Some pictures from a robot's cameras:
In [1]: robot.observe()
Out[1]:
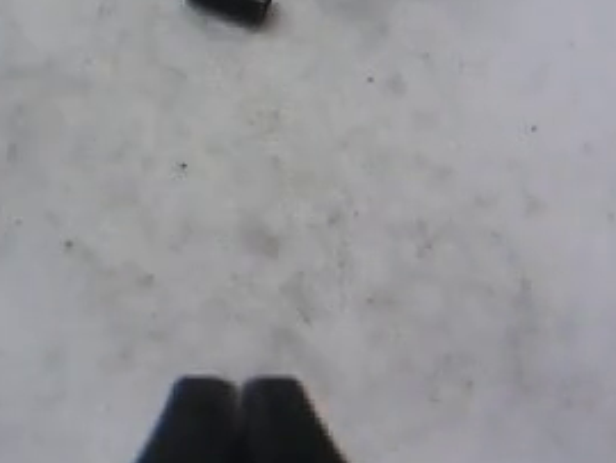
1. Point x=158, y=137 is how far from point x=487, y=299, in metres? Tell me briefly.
approx 0.142 m
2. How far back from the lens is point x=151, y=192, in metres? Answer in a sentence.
The camera is 0.431 m from point x=151, y=192.
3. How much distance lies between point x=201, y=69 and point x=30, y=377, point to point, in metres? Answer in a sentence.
It comes to 0.139 m.
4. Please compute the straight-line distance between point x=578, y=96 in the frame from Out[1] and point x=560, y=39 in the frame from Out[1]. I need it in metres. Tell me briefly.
Around 0.026 m.
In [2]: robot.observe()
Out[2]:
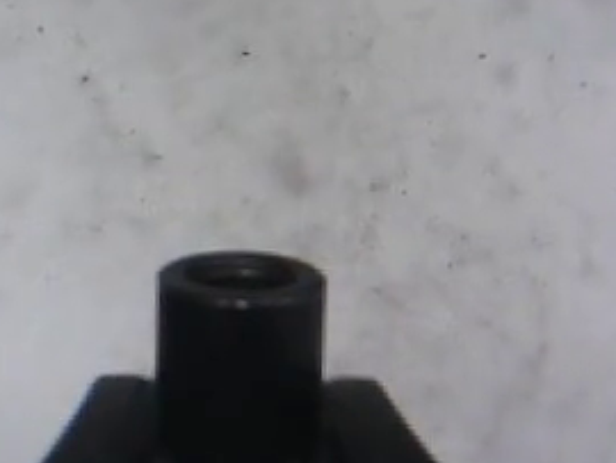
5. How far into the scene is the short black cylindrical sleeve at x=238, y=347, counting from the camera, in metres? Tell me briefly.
Roughly 0.110 m.
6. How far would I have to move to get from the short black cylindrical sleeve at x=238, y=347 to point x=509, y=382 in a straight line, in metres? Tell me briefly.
Approximately 0.281 m.
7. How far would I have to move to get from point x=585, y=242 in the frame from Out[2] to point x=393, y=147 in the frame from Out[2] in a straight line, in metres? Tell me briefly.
About 0.076 m.
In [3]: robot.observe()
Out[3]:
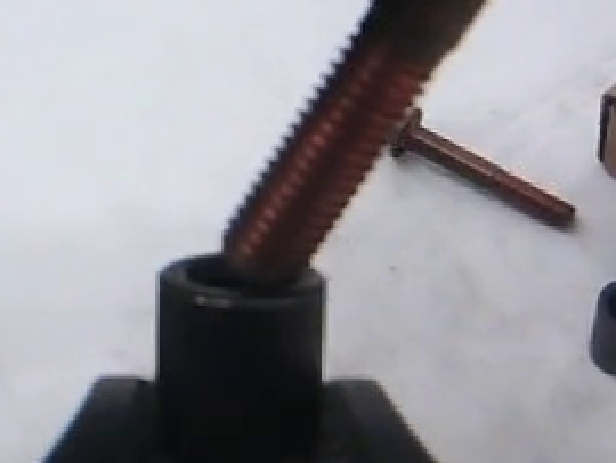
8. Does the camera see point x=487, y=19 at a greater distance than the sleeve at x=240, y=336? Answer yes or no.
Yes.
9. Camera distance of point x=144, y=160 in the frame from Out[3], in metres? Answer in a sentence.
It's about 0.433 m away.
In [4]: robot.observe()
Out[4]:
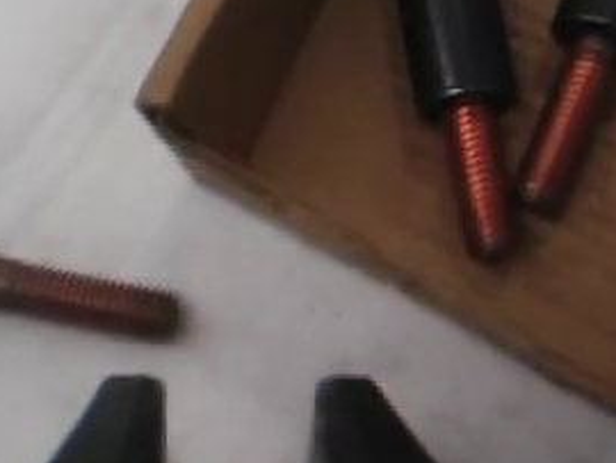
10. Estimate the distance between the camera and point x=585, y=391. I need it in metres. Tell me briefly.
About 0.181 m.
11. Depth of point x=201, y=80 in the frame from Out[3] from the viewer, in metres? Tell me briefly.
About 0.448 m.
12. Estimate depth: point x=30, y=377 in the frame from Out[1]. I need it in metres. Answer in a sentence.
The camera is 0.406 m from point x=30, y=377 in the frame from Out[1].
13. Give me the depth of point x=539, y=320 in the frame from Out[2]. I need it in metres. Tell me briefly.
0.384 m.
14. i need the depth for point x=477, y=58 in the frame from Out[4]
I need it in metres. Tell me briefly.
0.189 m, roughly.
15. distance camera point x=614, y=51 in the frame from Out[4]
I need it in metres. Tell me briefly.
Approximately 0.192 m.
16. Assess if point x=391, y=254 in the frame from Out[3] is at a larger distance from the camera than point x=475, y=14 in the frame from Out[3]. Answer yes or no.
Yes.
